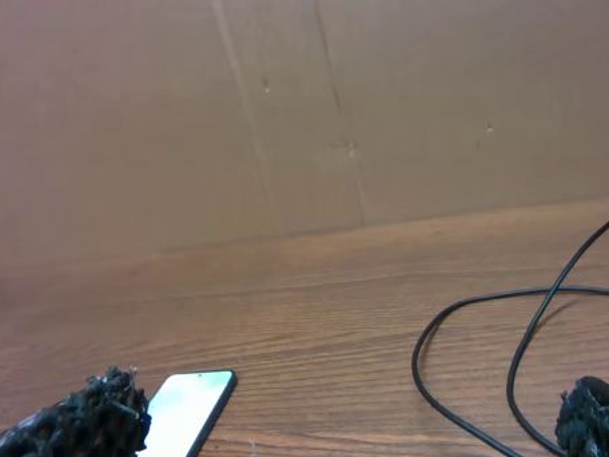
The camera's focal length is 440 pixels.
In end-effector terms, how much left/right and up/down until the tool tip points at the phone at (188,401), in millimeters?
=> left 154 mm / down 217 mm
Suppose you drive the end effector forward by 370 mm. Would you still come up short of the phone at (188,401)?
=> no
